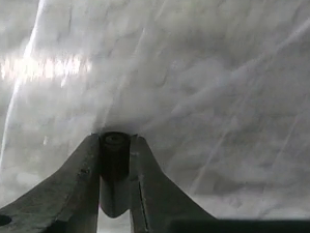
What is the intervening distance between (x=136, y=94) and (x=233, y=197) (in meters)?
0.056

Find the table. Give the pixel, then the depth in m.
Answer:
(256, 5), 0.129 m

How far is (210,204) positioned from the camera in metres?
0.162

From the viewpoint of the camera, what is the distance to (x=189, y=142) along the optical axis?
15.1 cm

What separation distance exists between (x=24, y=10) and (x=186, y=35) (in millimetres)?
54

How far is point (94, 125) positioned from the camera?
0.149 m

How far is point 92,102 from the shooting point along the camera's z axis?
0.475 ft

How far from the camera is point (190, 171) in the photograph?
0.156m

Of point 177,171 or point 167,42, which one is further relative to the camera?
point 177,171

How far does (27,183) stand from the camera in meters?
0.161

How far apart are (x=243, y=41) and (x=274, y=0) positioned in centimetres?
1.6

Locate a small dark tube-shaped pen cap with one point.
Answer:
(114,159)

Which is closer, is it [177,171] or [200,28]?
[200,28]

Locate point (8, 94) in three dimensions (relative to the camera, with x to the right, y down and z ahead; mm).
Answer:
(-53, -8, 145)

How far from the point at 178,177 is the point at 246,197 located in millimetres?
27

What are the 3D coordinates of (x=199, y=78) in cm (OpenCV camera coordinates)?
(1.5, -1.3, 14.0)

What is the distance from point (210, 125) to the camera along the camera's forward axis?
147mm

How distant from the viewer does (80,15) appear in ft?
0.432
